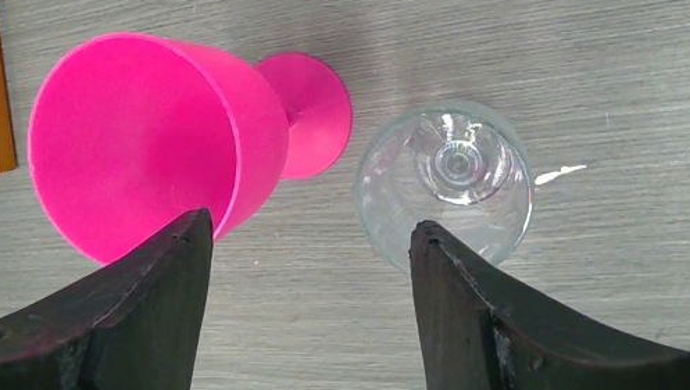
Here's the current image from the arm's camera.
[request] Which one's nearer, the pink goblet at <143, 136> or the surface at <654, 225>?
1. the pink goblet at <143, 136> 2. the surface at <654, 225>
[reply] 1
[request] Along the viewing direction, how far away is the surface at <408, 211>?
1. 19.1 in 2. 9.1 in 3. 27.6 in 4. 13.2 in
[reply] 2
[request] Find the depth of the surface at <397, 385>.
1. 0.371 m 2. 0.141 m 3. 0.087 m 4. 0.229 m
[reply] 1
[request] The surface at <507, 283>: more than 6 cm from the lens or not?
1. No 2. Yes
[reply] 2
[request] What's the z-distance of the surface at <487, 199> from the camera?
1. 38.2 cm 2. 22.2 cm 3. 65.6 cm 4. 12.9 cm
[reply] 2
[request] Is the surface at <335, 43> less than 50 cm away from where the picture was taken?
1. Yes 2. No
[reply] 1
